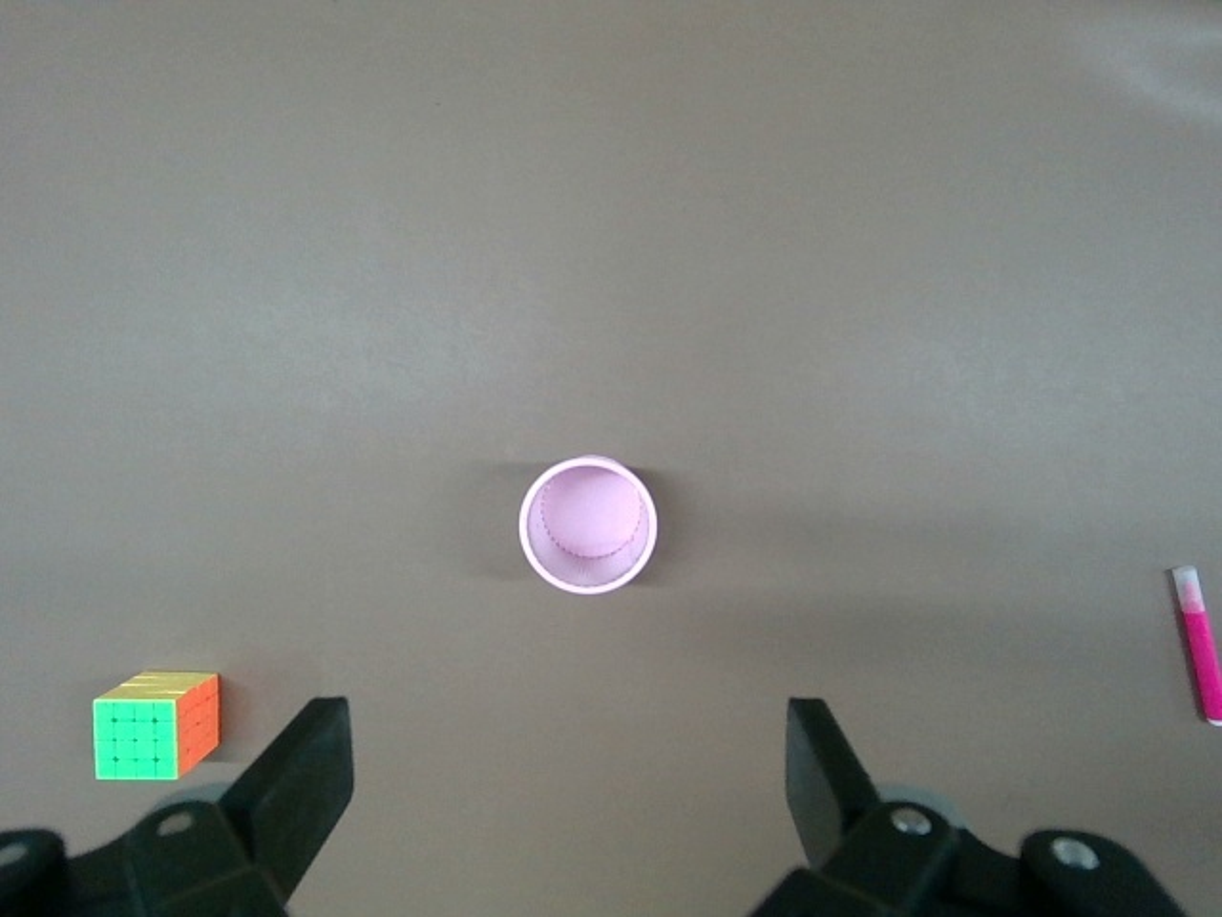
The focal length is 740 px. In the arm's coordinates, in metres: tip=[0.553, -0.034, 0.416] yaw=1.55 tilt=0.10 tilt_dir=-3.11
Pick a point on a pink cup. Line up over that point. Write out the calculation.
Pink cup: at (587, 526)
Where the gripper would land: (607, 552)
Error right in the image ≈ -0.015 m
Error up in the image ≈ 0.021 m
Image right, in the arm's axes = (cos(yaw), sin(yaw)) = (cos(1.55), sin(1.55)) = (0.021, 1.000)
Image up, in the arm's axes = (-sin(yaw), cos(yaw)) = (-1.000, 0.021)
Move = error right × image right + error up × image up = -0.015 × (0.021, 1.000) + 0.021 × (-1.000, 0.021) = (-0.021, -0.015) m
Goal = tip + move = (0.553, -0.034) + (-0.021, -0.015) = (0.532, -0.049) m
Length of the move = √((-0.021)² + (-0.015)²) = 0.026 m
Lined up to begin with (within 0.02 m)? 0.026 ≥ 0.02, so no
